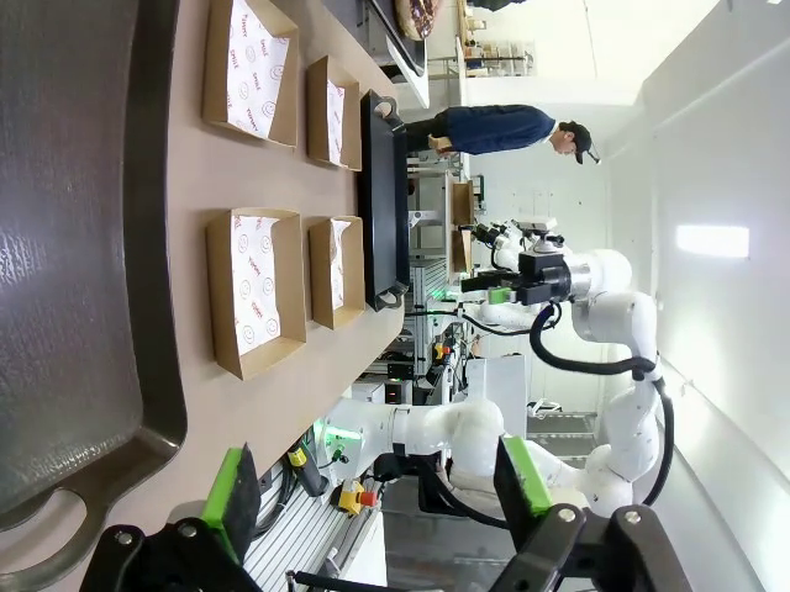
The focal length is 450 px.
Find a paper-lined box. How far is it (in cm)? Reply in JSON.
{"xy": [253, 243], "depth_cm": 42.4}
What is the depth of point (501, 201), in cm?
461.8
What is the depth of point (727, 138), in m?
2.10
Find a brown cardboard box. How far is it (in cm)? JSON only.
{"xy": [322, 317], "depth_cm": 57.0}
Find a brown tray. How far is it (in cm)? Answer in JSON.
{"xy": [91, 395], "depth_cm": 23.3}
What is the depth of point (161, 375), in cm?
27.6
